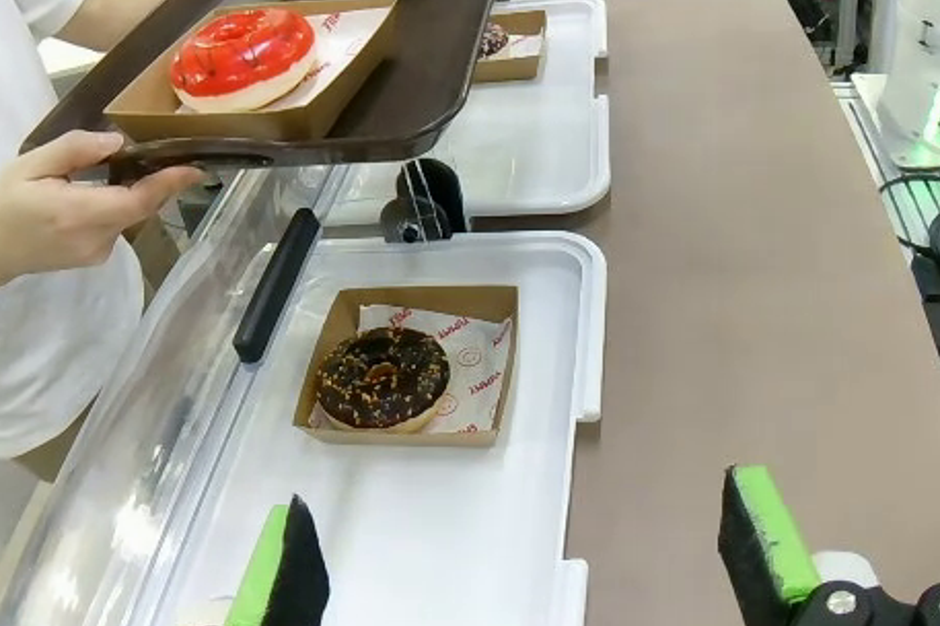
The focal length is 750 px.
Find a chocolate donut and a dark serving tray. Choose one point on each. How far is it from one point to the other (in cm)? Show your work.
Chocolate donut: pixel (383, 381), depth ≈ 50.6 cm
Dark serving tray: pixel (424, 66), depth ≈ 44.9 cm
Gap across the image ≈ 20.4 cm
Depth gap = 50.6 - 44.9 = 5.7 cm
Distance = sqrt(gap across the image^2 + depth gap^2) = sqrt(20.4^2 + 5.7^2) = 21.2 cm
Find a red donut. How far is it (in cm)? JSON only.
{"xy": [245, 58], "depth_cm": 41.0}
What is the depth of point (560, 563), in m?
0.395
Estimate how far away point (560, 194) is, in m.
0.645
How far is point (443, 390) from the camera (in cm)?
50.2
